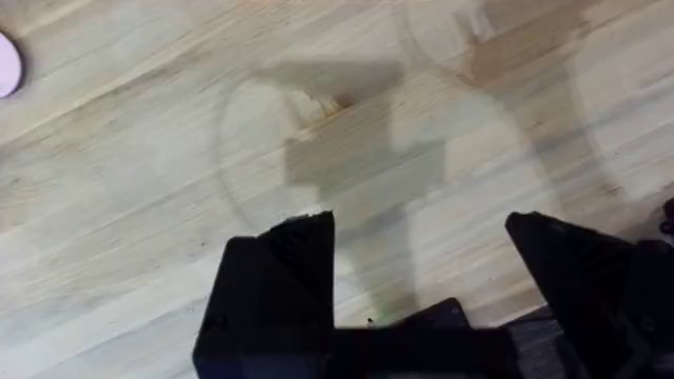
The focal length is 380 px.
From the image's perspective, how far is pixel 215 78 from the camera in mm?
453

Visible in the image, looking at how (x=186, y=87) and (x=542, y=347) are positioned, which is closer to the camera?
(x=186, y=87)

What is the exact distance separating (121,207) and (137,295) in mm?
119

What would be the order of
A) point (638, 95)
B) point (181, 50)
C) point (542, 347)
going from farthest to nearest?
point (542, 347) → point (638, 95) → point (181, 50)

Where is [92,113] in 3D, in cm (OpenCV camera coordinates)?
(-28.7, -9.5, 45.6)

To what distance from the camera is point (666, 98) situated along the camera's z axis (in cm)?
47.7

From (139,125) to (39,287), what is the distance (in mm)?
254

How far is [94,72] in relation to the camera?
44.7 centimetres

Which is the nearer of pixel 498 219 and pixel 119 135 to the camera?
pixel 119 135

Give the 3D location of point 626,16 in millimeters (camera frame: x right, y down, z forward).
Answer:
(347, -211, 456)

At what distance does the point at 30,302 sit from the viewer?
0.500 m

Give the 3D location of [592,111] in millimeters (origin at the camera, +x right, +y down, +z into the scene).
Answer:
(322, -103, 477)

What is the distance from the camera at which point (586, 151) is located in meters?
0.487

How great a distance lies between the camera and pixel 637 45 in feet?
1.520

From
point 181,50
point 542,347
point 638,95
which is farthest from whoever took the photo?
point 542,347

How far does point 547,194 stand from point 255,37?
41.3 cm

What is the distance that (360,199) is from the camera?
1.606 feet

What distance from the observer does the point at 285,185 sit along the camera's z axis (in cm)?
48.2

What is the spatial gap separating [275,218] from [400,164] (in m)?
0.173

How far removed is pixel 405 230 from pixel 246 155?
0.224 meters

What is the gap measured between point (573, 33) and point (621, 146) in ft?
0.517

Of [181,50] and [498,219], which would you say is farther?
[498,219]

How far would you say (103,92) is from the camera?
45.2cm
